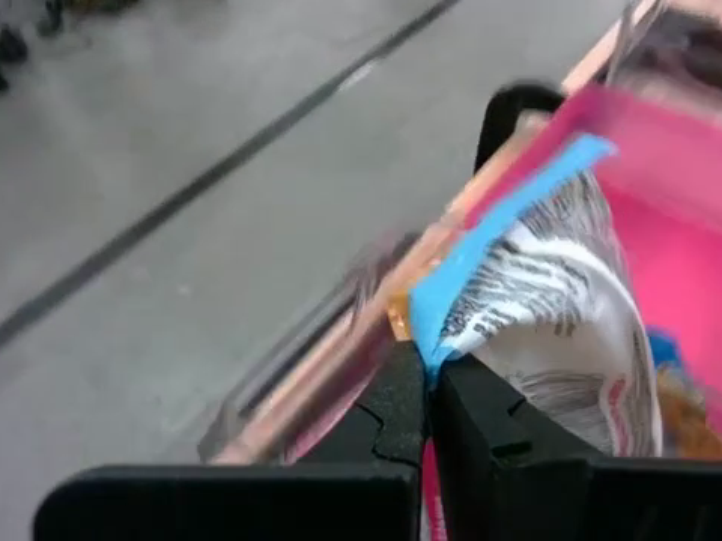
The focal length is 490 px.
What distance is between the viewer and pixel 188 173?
168.5 cm

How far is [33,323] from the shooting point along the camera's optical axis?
4.542 feet

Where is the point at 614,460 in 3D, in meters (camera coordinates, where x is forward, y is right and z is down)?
(0.036, 0.019, 0.014)

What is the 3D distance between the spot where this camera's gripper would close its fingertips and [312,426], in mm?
163

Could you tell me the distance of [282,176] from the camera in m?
1.639

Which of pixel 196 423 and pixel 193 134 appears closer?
pixel 196 423

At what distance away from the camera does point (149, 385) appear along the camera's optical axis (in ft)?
4.081

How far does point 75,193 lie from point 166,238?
16.87 inches

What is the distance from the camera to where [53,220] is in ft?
5.287

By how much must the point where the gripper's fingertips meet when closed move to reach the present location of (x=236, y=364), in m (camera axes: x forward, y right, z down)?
(1.149, -0.331, 0.222)

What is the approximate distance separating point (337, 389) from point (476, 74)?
188.0cm

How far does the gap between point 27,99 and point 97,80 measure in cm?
27.9

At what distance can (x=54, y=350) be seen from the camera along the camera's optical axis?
4.355ft

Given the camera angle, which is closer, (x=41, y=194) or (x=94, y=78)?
(x=41, y=194)

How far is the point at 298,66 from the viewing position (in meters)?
2.005

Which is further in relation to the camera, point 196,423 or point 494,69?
point 494,69

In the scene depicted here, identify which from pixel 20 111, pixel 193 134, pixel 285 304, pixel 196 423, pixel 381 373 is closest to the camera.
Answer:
pixel 381 373

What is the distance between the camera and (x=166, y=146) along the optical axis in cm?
177.9

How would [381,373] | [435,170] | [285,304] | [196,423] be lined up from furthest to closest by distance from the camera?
[435,170] → [285,304] → [196,423] → [381,373]

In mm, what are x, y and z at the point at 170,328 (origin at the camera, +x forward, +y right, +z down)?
(1335, -517, 158)

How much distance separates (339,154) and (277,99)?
0.410m

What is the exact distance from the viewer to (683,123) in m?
0.307

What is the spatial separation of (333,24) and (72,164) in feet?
4.044

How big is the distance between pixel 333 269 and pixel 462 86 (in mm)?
952

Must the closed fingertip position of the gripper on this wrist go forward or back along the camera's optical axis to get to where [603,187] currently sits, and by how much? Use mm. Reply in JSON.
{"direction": "forward", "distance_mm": 242}

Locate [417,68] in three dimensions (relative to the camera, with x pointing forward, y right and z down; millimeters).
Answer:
(1937, 226, -805)

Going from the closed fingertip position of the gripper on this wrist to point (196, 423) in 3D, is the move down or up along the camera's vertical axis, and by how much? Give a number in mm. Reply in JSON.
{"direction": "down", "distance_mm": 348}
